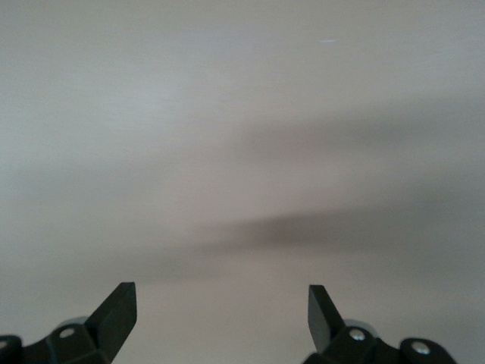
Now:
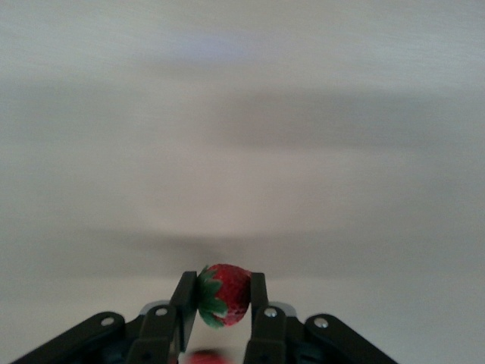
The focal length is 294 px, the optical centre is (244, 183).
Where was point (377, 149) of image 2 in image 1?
out of view
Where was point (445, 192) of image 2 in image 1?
out of view
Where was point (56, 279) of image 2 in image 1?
[473, 249]
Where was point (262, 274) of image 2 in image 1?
on the gripper
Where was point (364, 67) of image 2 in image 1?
out of view
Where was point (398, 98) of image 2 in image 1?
out of view
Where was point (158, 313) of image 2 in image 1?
on the gripper
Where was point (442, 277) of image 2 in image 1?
out of view
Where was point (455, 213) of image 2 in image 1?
out of view
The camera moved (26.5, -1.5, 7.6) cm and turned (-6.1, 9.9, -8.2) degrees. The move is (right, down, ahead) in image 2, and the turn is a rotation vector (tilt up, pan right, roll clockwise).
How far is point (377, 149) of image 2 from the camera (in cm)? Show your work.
In image 1: out of view, so can't triangulate
Estimated depth ≈ 17.4 cm
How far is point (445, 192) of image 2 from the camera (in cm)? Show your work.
In image 1: out of view, so can't triangulate
Estimated depth ≈ 18.5 cm
